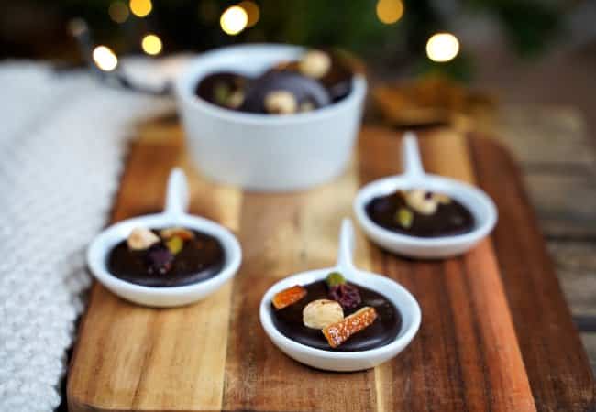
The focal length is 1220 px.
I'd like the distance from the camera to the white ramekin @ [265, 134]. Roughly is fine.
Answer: 51 centimetres
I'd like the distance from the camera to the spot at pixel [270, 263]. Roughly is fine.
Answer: 48 centimetres
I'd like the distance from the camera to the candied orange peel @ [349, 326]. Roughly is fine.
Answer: 42 centimetres
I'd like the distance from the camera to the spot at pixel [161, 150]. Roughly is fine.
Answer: 57 centimetres
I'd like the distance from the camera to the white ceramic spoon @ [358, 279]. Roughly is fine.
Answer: 45 centimetres
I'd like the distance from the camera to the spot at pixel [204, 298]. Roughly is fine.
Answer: 46 centimetres
